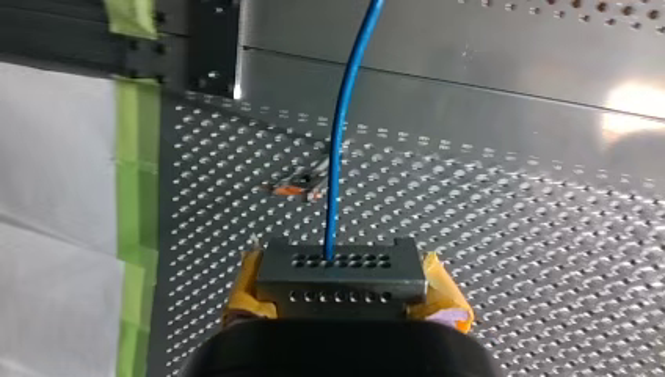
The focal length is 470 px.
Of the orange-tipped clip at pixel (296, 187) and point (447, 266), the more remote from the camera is point (447, 266).
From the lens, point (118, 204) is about 0.54 meters away.
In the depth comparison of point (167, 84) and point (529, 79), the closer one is point (529, 79).
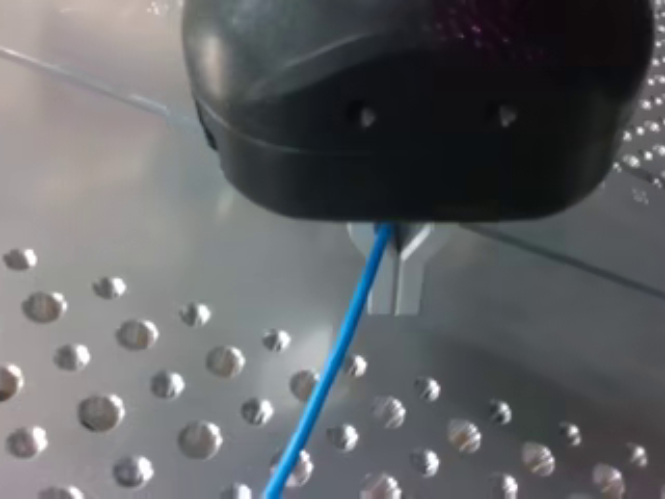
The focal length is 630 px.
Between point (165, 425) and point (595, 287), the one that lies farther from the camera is point (595, 287).
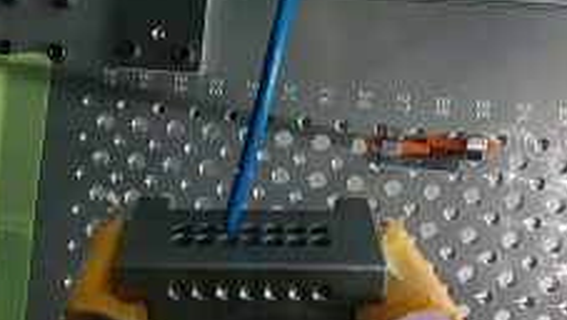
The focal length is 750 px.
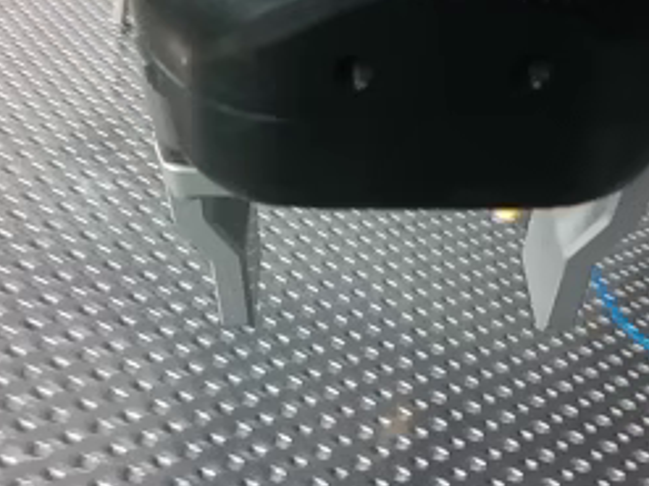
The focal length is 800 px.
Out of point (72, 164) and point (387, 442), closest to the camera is point (387, 442).
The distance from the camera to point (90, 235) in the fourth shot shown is 0.46 meters.
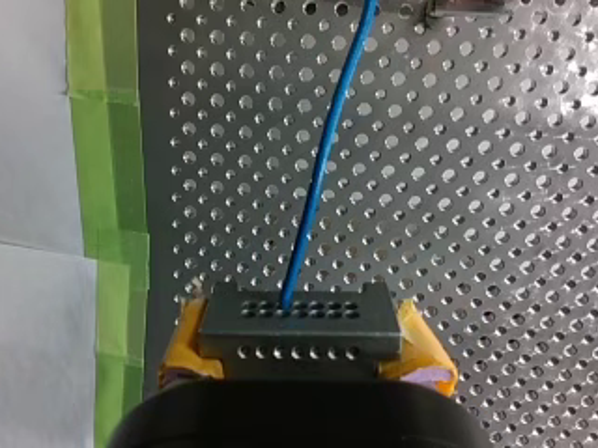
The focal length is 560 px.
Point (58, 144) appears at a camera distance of 0.41 meters.
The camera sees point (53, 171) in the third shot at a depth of 0.41 meters.
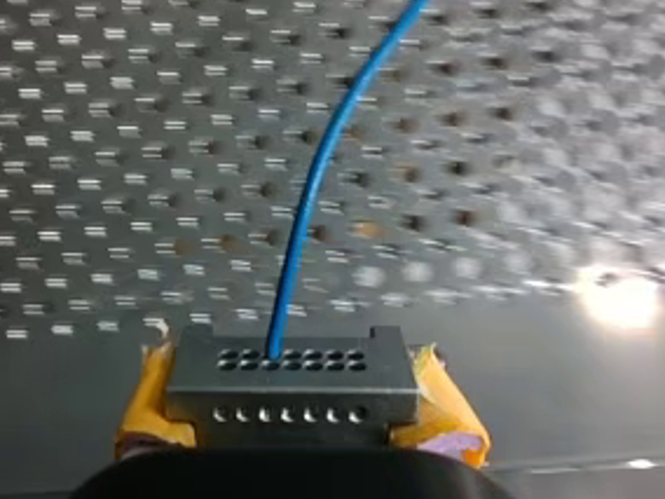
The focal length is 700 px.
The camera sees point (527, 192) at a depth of 0.29 meters.
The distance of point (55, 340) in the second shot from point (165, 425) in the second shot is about 0.03 meters.
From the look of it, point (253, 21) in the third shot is 0.40 meters from the camera.
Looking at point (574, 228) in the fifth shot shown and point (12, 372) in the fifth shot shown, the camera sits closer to point (574, 228) in the fifth shot shown.
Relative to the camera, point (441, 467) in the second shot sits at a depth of 0.14 meters.
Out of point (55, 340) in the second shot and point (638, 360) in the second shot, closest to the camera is point (55, 340) in the second shot.
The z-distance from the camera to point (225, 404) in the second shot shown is 0.14 meters.
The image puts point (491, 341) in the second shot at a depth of 0.18 meters.
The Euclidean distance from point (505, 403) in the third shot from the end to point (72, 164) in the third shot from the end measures 0.31 meters.
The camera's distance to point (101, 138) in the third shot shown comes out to 0.41 meters.
